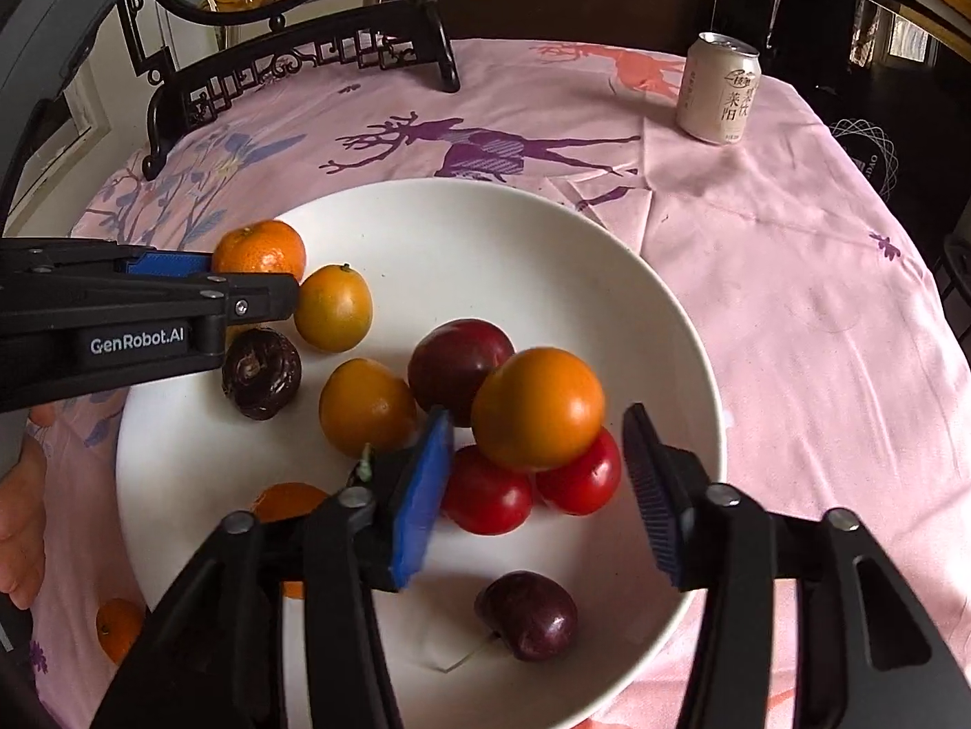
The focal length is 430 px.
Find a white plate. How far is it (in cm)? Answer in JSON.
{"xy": [437, 248], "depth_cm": 21.2}
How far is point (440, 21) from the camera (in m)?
0.356
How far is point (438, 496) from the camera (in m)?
0.097
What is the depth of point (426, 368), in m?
0.140
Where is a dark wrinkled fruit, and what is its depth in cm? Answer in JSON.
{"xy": [262, 373], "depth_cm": 14.6}
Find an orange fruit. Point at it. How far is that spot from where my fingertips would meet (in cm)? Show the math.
Where the fingertips would meet: pixel (544, 425), depth ≈ 12.9 cm
Orange fruit: pixel (537, 413), depth ≈ 10.3 cm
Ahead = object depth − fingertip depth = 10.3 − 12.9 = -2.6 cm
Right of the fingertips ≈ -0.2 cm
Down from the fingertips ≈ -1.0 cm
Total distance = √(ahead² + right² + down²) = √((-2.6)² + (-0.2)² + (-1.0)²) = 2.8 cm
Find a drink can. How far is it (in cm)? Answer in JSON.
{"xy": [720, 77], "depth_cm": 27.7}
